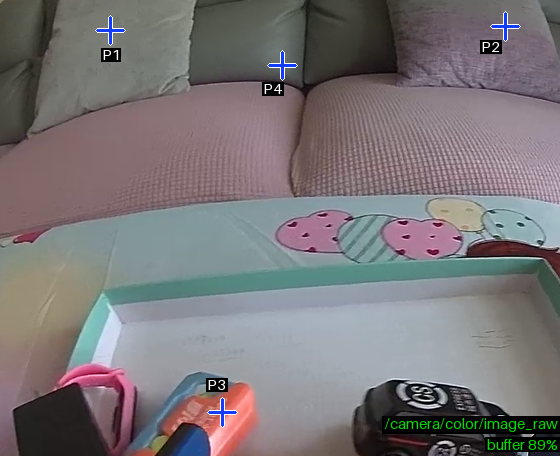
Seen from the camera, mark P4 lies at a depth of 0.856 m.
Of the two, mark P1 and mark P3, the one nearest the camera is mark P3.
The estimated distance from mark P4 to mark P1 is 0.407 m.
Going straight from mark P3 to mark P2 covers 0.862 m.
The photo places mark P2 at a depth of 0.643 m.
